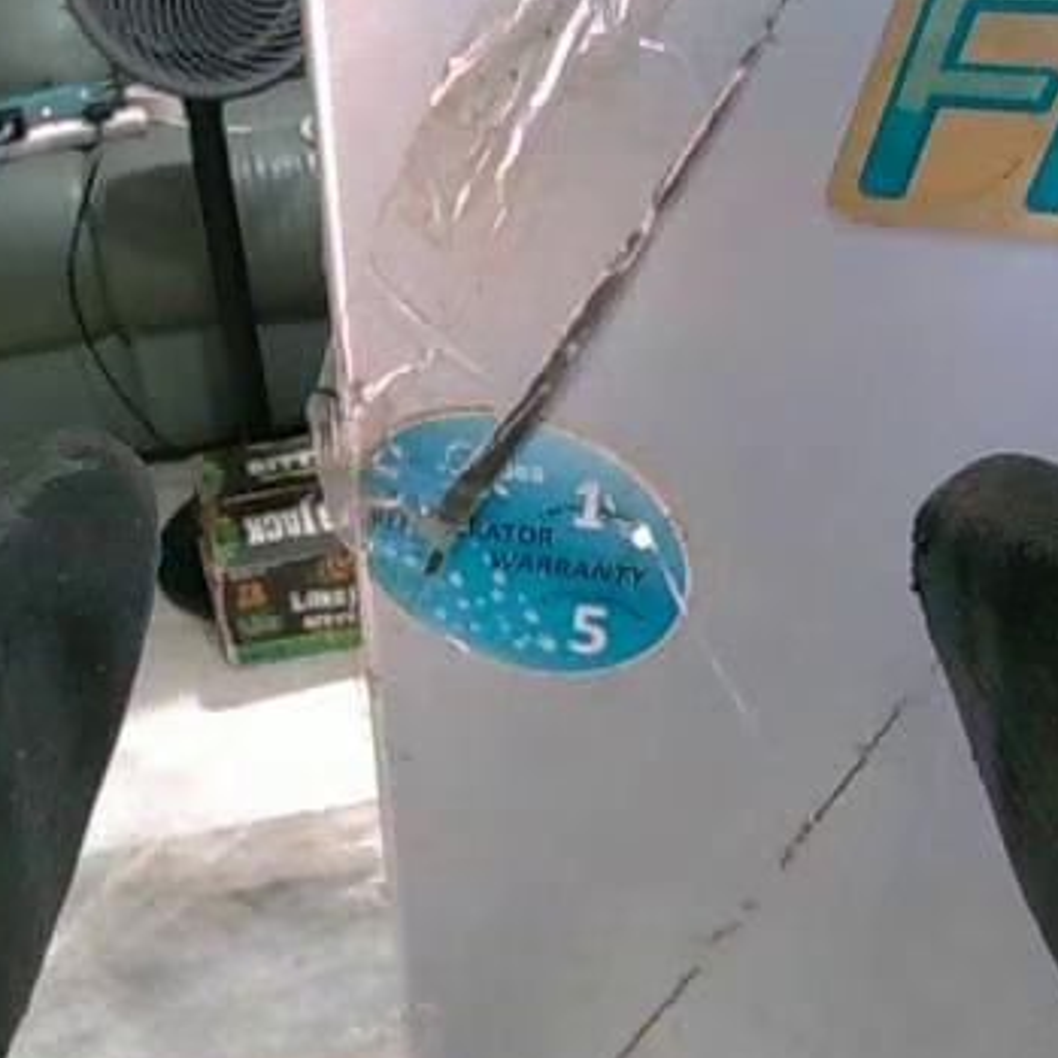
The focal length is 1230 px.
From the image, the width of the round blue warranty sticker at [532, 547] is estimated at 0.07 m.
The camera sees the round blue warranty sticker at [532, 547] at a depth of 0.28 m.
